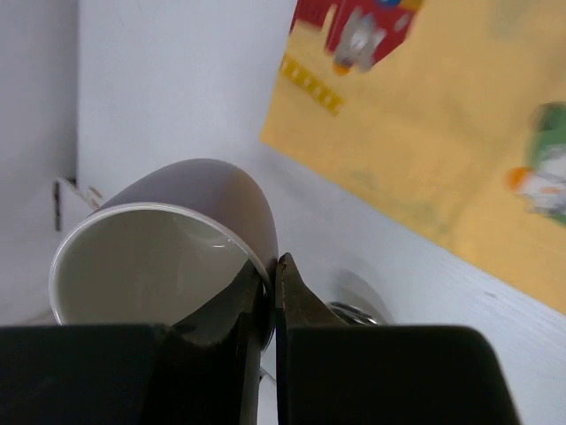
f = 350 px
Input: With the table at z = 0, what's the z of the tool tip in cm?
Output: 11.4
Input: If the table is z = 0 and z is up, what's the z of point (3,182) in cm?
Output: 6.2
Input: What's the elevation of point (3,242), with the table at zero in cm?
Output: 7.1
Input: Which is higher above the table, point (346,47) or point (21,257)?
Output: point (21,257)
